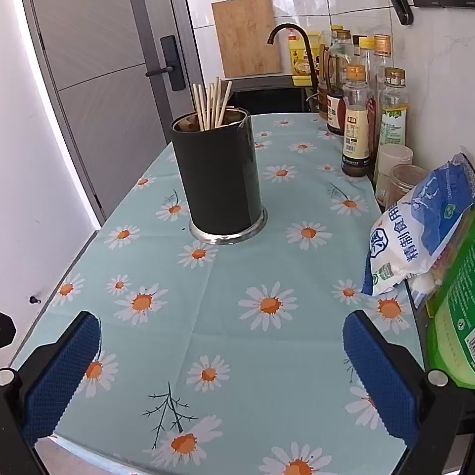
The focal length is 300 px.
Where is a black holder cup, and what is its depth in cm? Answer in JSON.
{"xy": [216, 160], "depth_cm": 35.4}
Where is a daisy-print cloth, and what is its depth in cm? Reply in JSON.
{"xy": [221, 381], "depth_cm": 26.2}
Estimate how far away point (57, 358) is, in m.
0.08
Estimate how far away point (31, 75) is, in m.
1.32
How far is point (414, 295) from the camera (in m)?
0.28
